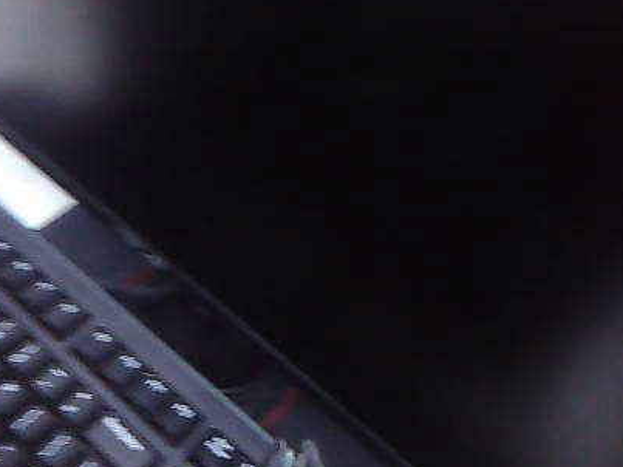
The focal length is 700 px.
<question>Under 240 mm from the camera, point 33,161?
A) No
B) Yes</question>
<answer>A</answer>
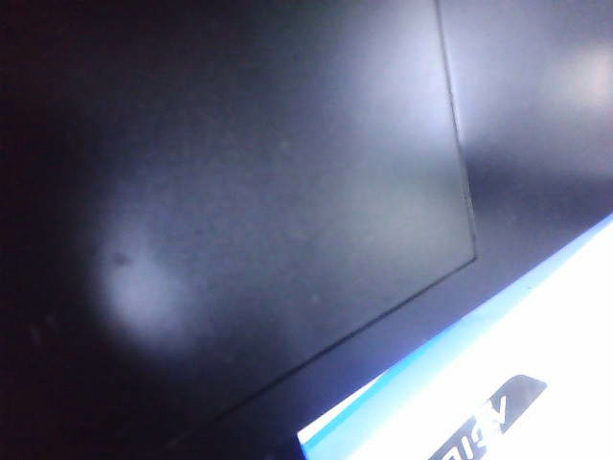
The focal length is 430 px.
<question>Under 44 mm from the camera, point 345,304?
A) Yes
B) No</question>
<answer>B</answer>
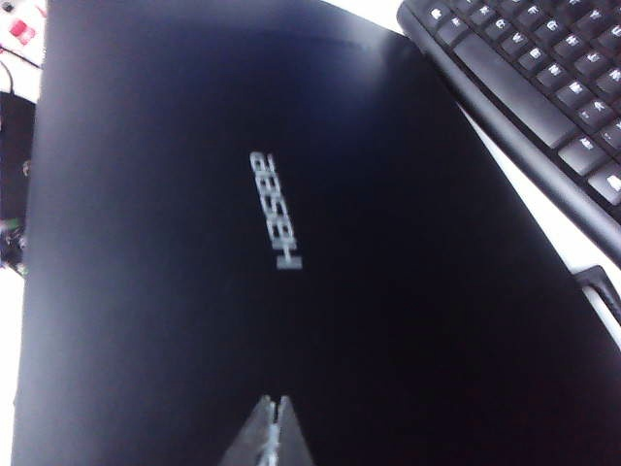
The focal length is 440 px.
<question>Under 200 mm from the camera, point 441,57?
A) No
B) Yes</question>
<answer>A</answer>
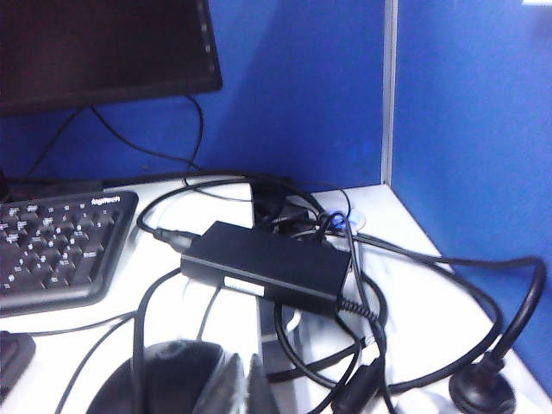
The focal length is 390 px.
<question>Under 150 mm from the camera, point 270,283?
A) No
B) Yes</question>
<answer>A</answer>
